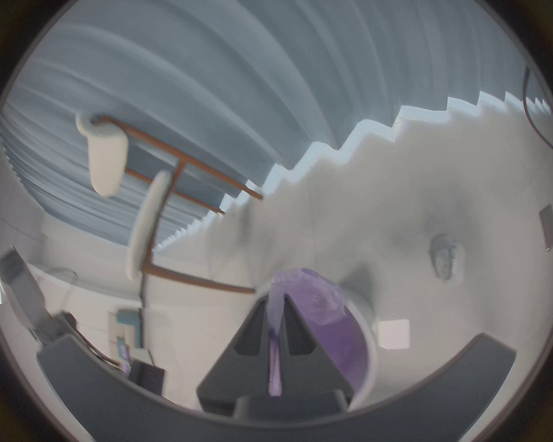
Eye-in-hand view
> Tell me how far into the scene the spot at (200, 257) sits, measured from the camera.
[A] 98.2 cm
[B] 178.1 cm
A
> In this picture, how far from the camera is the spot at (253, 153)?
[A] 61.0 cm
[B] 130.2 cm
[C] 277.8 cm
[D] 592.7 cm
A
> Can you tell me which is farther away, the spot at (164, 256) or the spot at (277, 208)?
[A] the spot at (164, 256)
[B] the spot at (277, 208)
A
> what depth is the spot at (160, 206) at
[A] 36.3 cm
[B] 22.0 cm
A
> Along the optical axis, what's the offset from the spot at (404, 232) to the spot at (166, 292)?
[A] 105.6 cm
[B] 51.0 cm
A
